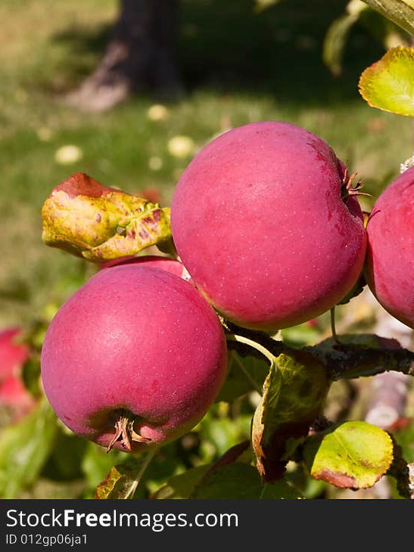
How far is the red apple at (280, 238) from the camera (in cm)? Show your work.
Edges: (268, 122), (268, 329)
Real size: about 7.0 cm
Size in the image = 329 - 122 = 207 px
Focal length: about 1930 px
Depth = focal length * real size / size in the image = 1930 * 7.0 / 207 = 65.3 cm
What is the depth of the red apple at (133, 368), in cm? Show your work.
Edges: (133, 263), (133, 451)
Real size: about 6.3 cm
Size in the image = 451 - 263 = 188 px
Depth = focal length * real size / size in the image = 1930 * 6.3 / 188 = 64.7 cm
